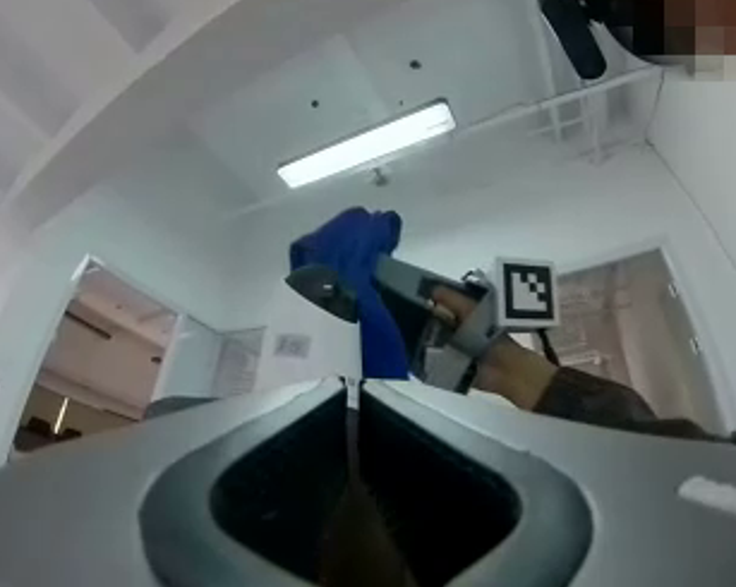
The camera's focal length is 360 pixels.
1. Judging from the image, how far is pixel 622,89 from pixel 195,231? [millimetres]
Around 3797 mm, point to point.
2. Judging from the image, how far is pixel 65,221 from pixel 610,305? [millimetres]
Around 3855 mm, point to point.
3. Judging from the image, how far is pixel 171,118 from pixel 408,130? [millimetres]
Around 1269 mm, point to point.
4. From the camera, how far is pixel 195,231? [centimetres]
Close to 312.0 cm.
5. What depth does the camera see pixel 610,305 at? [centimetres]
That's 220.7 cm.
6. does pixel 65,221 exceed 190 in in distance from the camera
Nope.
